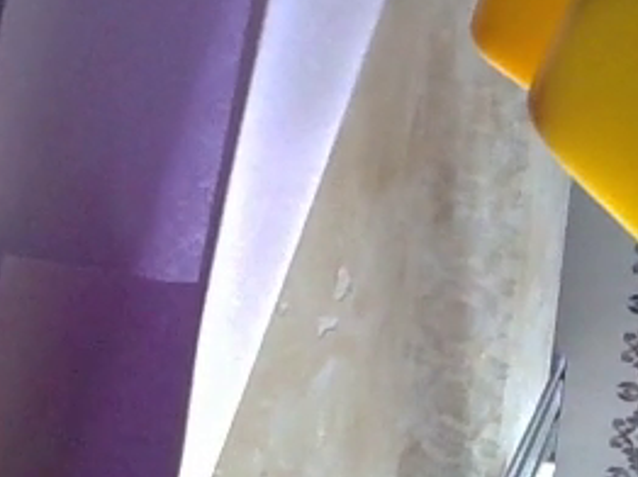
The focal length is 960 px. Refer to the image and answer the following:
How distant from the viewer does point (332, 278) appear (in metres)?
0.188

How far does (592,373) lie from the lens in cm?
67.5

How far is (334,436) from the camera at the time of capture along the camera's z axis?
0.203m

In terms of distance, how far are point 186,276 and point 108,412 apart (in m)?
0.014

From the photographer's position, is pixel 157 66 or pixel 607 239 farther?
pixel 607 239

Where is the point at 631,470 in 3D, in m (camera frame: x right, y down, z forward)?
(0.204, 0.154, 0.679)

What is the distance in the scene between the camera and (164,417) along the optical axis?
0.278 feet

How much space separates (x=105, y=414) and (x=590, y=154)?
4.6 cm

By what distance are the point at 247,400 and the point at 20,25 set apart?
88 mm

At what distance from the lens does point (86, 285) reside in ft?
0.264

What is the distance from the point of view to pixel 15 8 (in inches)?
3.08

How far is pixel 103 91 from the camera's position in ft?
0.260

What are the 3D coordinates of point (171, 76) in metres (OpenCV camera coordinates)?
(-0.013, -0.014, 0.080)

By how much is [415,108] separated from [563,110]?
150 mm

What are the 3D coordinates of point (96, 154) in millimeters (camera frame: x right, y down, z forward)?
(-19, -7, 80)

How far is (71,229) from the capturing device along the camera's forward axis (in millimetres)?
80

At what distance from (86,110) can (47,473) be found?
0.032m

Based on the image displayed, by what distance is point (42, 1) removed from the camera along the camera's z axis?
7.8 cm

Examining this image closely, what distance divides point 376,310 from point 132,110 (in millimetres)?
146
